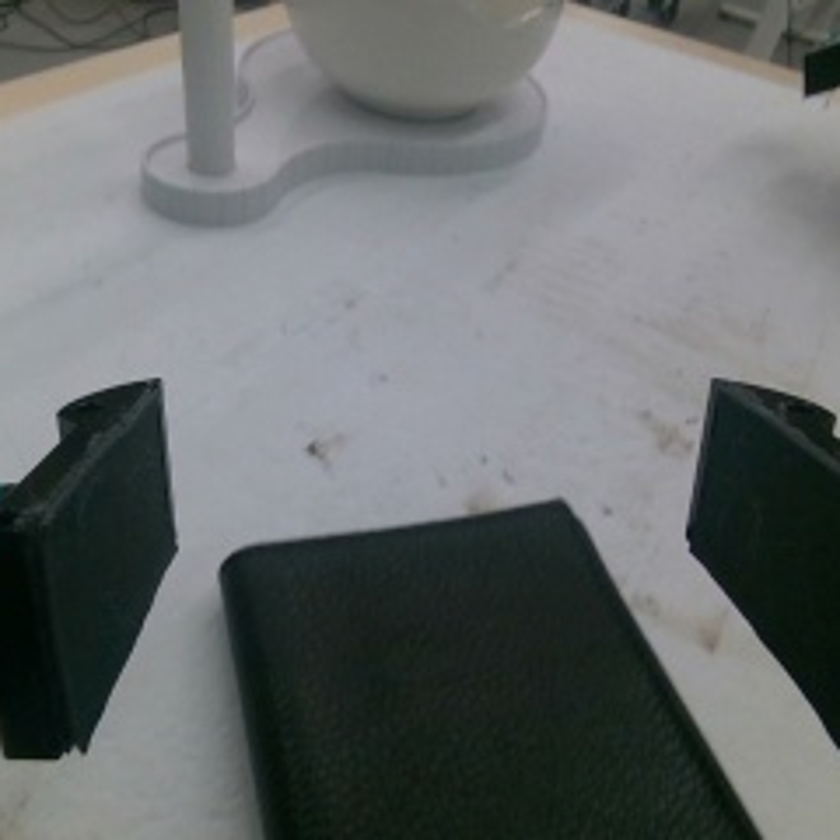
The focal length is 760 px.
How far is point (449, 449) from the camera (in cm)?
23.5
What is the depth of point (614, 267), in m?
0.324
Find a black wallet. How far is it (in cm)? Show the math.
Pixel: (463, 708)
Edges: (247, 729), (659, 668)
Size in pixels = sqrt((659 - 247)^2 + (729 - 668)^2) = 416 px
True size ≈ 9.1 cm
Distance from the camera = focal length * true size / size in pixels = 760 * 9.1 / 416 = 16.6 cm
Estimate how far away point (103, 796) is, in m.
0.153
